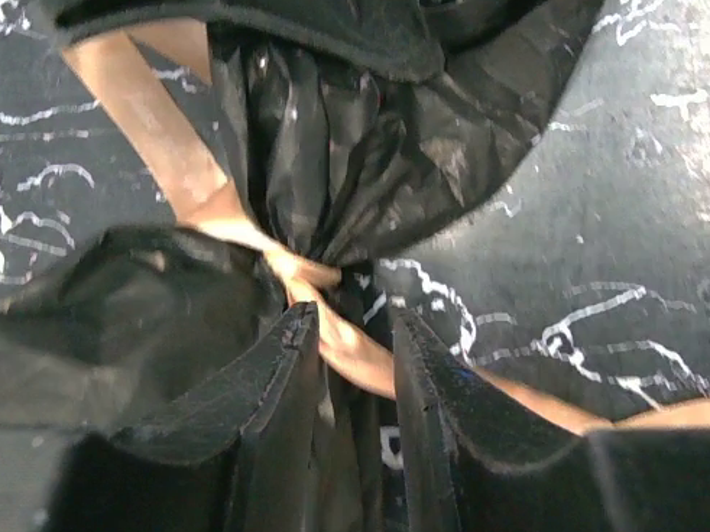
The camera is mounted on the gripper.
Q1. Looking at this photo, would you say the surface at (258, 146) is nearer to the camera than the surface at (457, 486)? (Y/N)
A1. N

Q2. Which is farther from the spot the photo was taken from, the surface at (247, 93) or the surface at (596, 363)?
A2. The surface at (596, 363)

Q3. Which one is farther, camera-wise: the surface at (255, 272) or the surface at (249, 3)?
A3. The surface at (255, 272)

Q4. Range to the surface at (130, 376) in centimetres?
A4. 17.2 cm

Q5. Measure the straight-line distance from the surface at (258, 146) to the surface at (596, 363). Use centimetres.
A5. 13.5 cm

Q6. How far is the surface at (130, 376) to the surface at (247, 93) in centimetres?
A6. 8.7 cm

